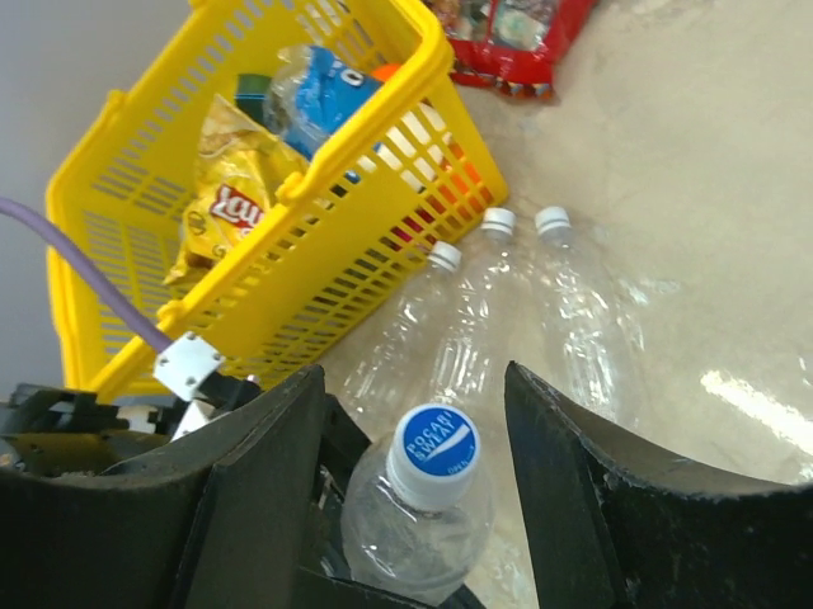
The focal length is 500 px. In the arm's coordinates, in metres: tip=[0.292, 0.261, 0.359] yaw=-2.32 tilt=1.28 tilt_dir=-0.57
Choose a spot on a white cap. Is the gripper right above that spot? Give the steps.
White cap: at (433, 457)
Going straight down, the gripper lands at: (621, 450)
Error right in the image: about -0.004 m
Error up in the image: about -0.023 m
Image right, in the arm's axes = (cos(yaw), sin(yaw)) = (cos(-2.32), sin(-2.32)) = (-0.681, -0.732)
Image up, in the arm's axes = (-sin(yaw), cos(yaw)) = (0.732, -0.681)
Move = error right * image right + error up * image up = -0.004 * (-0.681, -0.732) + (-0.023) * (0.732, -0.681) = (-0.014, 0.019) m
Goal = tip + move = (0.292, 0.261) + (-0.014, 0.019) = (0.278, 0.280) m
Distance to move = sqrt((-0.014)^2 + 0.019^2) = 0.024 m
Lined up (within 0.02 m)? 0.024 >= 0.02, so no
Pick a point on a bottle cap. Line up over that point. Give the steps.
Bottle cap: at (551, 218)
Going straight down, the gripper lands at: (621, 450)
Error right in the image: about -0.024 m
Error up in the image: about 0.205 m
Image right, in the arm's axes = (cos(yaw), sin(yaw)) = (cos(-2.32), sin(-2.32)) = (-0.681, -0.732)
Image up, in the arm's axes = (-sin(yaw), cos(yaw)) = (0.732, -0.681)
Move = error right * image right + error up * image up = -0.024 * (-0.681, -0.732) + 0.205 * (0.732, -0.681) = (0.166, -0.122) m
Goal = tip + move = (0.292, 0.261) + (0.166, -0.122) = (0.458, 0.139) m
Distance to move = sqrt(0.166^2 + (-0.122)^2) = 0.206 m
Lined up already (within 0.02 m)? 0.206 >= 0.02, so no
